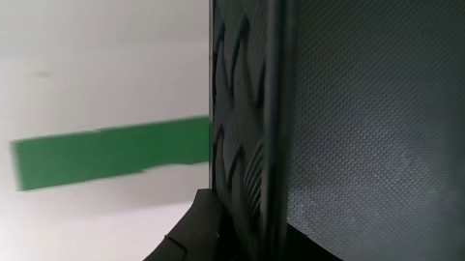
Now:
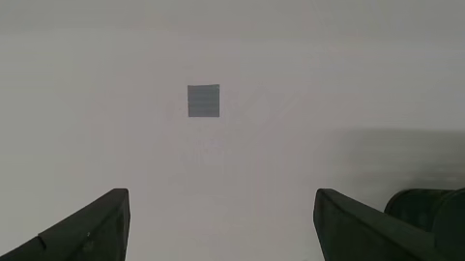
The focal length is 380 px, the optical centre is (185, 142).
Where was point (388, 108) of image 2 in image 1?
out of view
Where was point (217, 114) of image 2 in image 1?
out of view
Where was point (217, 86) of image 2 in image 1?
out of view
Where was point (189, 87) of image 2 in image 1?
out of view
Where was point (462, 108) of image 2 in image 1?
out of view
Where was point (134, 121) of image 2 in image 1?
out of view
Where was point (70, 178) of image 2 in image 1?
out of view
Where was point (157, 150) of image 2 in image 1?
out of view
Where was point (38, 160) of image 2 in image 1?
out of view
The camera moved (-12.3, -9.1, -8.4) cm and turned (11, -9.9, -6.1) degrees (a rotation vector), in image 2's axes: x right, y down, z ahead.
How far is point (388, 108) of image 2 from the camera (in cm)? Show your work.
Match in image 1: out of view, so can't triangulate
Estimated depth ≈ 29.0 cm
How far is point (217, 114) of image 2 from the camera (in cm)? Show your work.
Match in image 1: out of view, so can't triangulate
Estimated depth ≈ 28.4 cm
